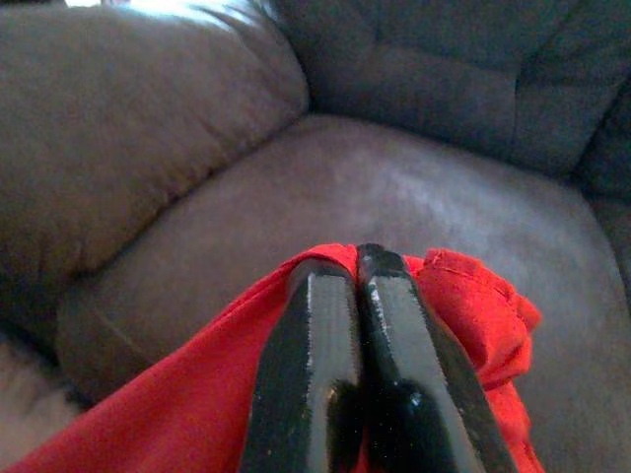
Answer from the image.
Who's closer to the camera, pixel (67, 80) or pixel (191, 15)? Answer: pixel (67, 80)
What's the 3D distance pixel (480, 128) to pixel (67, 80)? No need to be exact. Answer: around 55 cm
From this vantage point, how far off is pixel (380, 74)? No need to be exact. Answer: around 63 cm
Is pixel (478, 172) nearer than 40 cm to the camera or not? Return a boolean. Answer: false
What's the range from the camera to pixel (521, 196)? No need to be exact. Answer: around 52 cm
